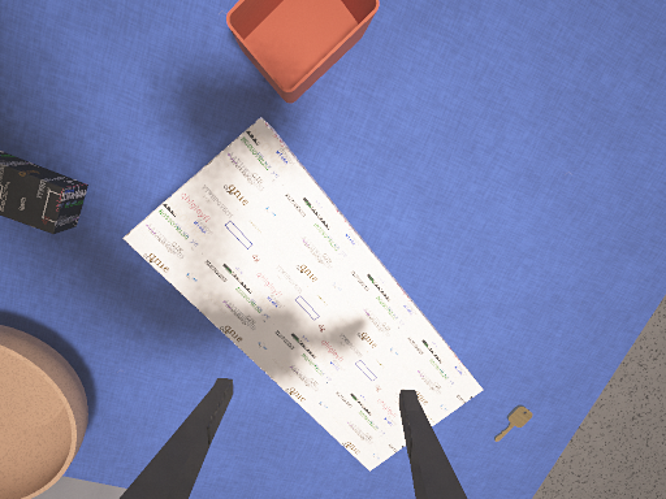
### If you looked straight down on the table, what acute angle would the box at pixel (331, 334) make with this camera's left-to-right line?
51 degrees

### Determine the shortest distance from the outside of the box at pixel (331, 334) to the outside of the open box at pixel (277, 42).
2.4 cm

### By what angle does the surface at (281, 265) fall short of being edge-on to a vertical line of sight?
90 degrees

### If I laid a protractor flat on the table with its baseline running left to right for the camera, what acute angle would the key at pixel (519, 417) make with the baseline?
52 degrees

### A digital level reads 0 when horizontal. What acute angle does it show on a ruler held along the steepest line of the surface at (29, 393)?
0 degrees

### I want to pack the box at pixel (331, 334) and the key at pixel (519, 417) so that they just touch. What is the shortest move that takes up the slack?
15.3 cm

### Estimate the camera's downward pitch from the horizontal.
73 degrees

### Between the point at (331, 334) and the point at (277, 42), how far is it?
23.6 cm

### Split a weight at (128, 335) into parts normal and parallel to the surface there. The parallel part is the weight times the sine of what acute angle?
0 degrees

